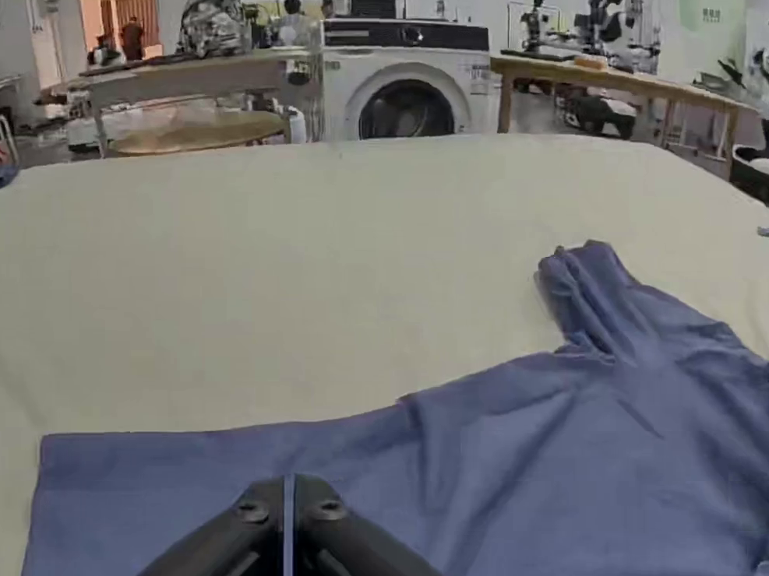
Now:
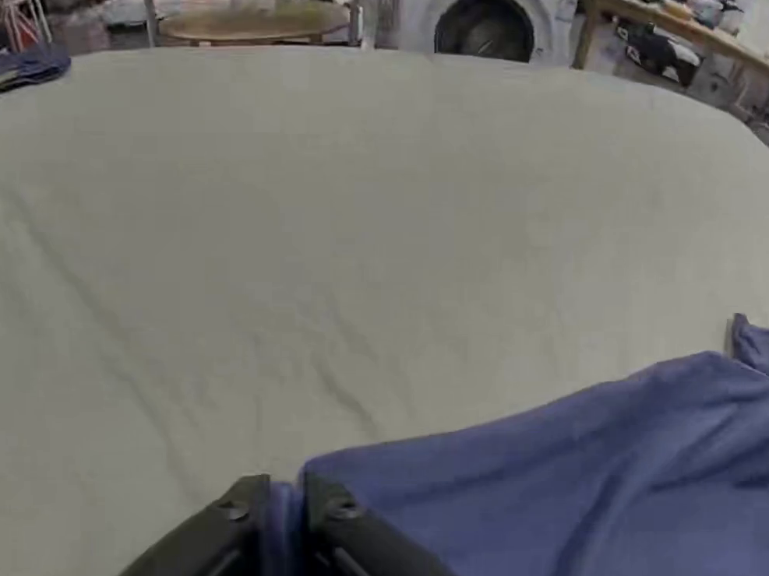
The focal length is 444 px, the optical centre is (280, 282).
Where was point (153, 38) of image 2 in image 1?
[104, 154]
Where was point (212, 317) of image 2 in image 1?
[91, 366]
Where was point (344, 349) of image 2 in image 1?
[200, 384]
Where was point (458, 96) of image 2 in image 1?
[356, 172]
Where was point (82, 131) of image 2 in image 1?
[16, 229]
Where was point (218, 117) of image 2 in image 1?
[131, 212]
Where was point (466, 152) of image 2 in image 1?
[352, 217]
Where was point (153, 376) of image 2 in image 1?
[34, 412]
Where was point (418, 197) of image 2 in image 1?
[295, 258]
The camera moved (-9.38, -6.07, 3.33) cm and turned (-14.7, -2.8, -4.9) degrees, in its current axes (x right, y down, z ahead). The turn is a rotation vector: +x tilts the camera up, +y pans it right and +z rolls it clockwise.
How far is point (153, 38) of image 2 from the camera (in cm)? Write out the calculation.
In image 1: (104, 154)
Lens distortion: too large to triangulate
Depth ≈ 150.7 cm
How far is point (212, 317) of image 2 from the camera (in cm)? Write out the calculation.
In image 1: (91, 366)
Lens distortion: too large to triangulate
Depth ≈ 33.0 cm
